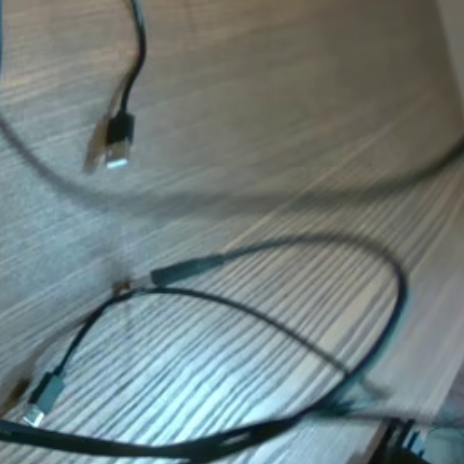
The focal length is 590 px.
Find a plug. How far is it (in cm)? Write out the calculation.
Location: (122, 124)
Edge pixels: (116, 168), (121, 112)
Size in pixels = √((121 − 116)² + (168 − 112)²) = 56 px
Real size ≈ 2.9 cm
Distance from the camera = focal length × real size ÷ size in pixels = 590 × 2.9 ÷ 56 = 30.6 cm
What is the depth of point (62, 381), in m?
0.27
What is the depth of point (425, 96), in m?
0.64
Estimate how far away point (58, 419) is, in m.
0.27
